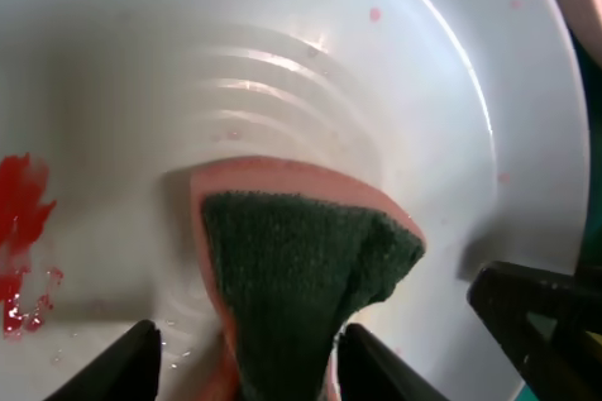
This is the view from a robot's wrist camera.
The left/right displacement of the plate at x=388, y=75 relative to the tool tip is four centimetres right.
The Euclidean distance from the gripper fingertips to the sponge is three centimetres.
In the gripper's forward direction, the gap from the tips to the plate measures four centimetres.
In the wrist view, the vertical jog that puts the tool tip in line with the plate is five centimetres up.
